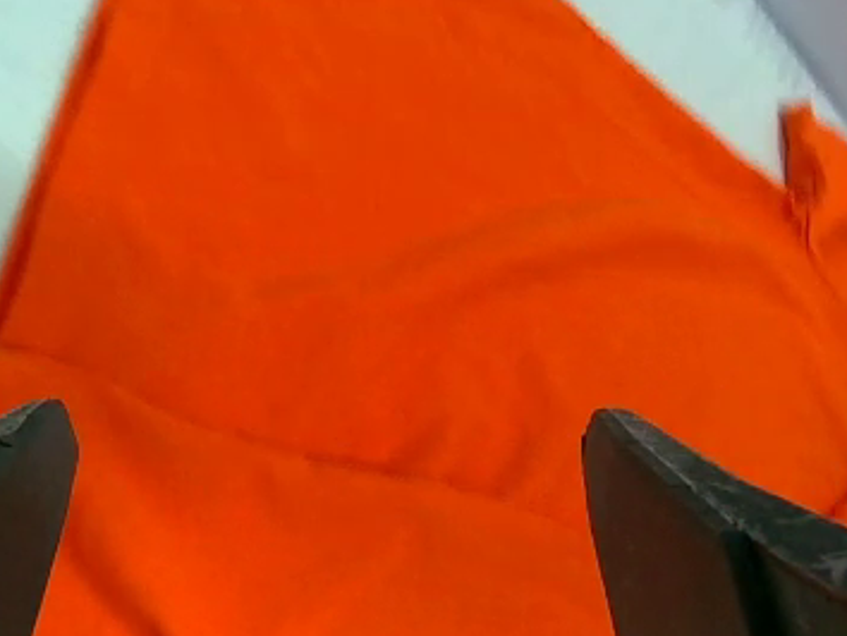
How far away along the pointing direction is the cloth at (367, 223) from the gripper fingertips? In inches, please. Reply in plain English.
Answer:
6.2 inches from the fingertips.
Find the left/right offset of the cloth relative to the tips of the gripper. In inches, please. Reply in plain English.
Answer:
Roughly 0.3 inches right.
